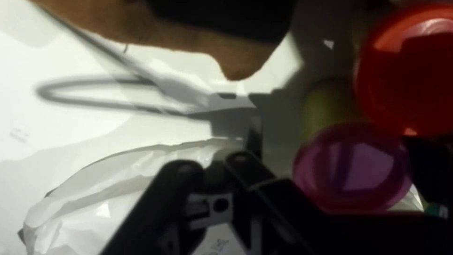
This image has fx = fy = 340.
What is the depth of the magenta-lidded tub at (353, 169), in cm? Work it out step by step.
Real size ≈ 4.6 cm
Edge pixels: (293, 168), (410, 165)
Size in the image = √((410 - 293)² + (168 - 165)²) = 117 px
Depth = focal length × real size / size in the image = 340 × 4.6 / 117 = 13.4 cm
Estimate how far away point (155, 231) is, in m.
0.086
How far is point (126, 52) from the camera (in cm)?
18.2
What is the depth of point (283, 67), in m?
0.183
